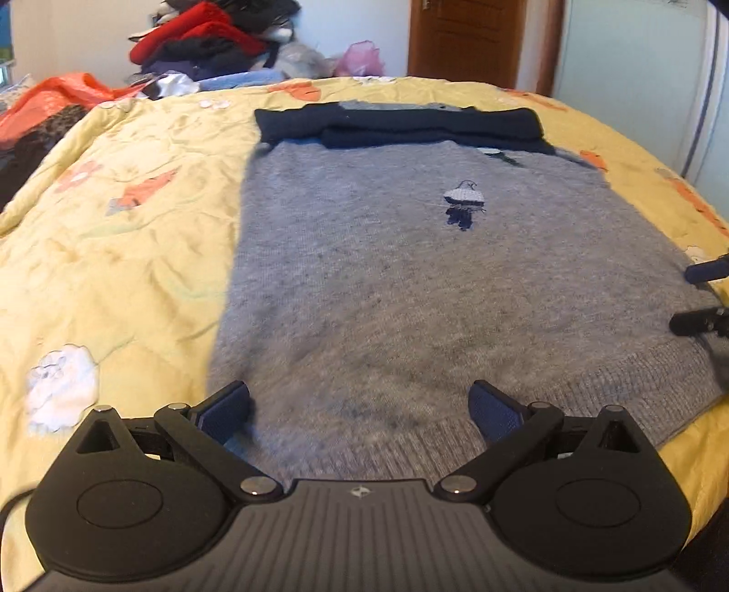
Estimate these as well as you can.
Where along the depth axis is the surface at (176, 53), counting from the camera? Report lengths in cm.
110.0 cm.
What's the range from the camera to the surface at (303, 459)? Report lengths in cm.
12.7 cm.
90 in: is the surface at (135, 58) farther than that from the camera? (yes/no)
No.
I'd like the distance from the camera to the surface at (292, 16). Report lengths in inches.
63.5 in.
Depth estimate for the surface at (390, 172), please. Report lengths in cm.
29.8 cm.
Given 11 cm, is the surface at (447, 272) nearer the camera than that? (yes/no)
No.
